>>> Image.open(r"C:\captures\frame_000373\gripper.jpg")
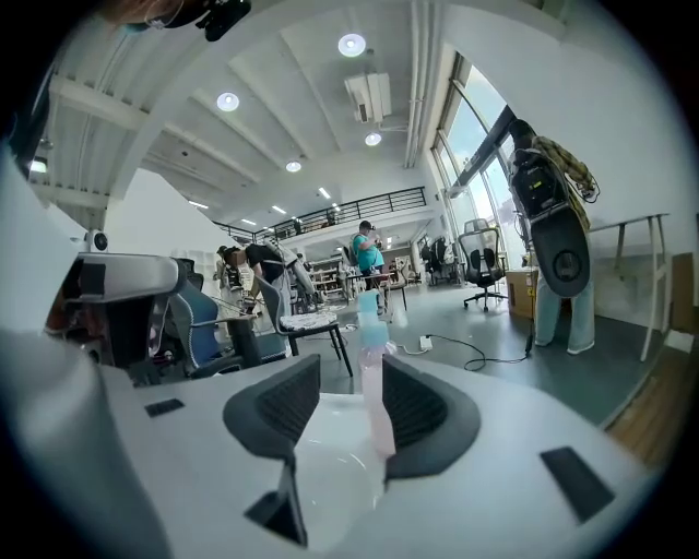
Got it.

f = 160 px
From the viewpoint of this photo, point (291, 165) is fifteen feet away.
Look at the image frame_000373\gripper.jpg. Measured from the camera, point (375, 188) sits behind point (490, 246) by thirteen feet.
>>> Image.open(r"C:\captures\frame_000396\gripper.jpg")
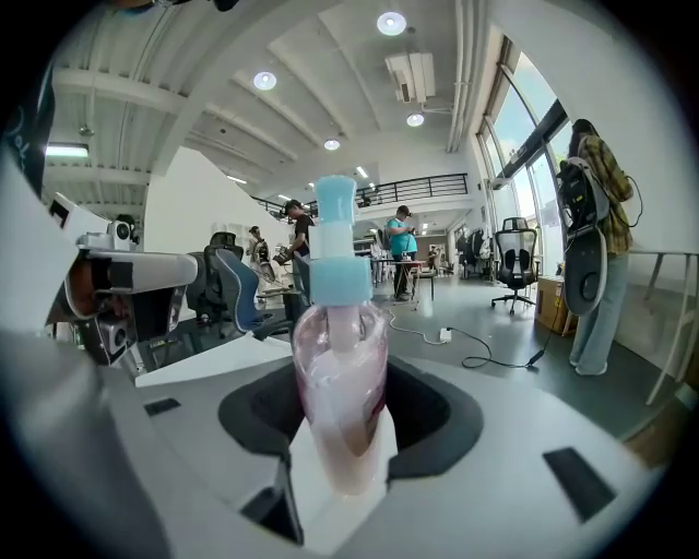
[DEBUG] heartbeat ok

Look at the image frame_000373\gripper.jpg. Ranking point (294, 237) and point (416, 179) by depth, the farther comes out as point (294, 237).
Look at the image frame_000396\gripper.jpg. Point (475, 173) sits twelve feet from the camera.
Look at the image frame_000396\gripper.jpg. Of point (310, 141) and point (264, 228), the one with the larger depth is point (310, 141).
